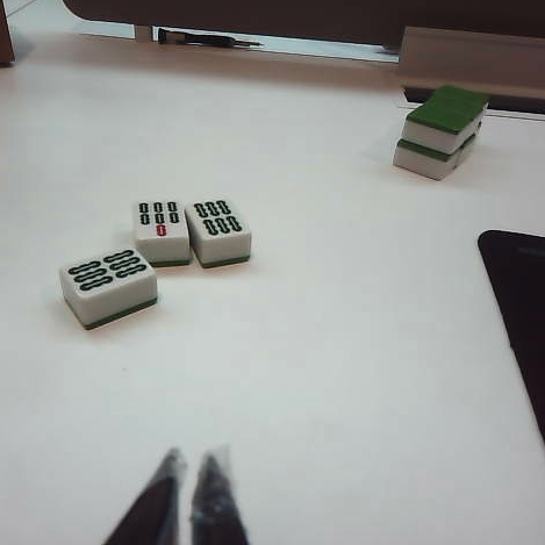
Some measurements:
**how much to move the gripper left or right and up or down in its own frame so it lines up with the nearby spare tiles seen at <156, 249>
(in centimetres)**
Left 4.4 centimetres and down 6.5 centimetres.

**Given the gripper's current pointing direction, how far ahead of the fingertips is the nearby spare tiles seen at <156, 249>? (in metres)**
About 0.219 metres.

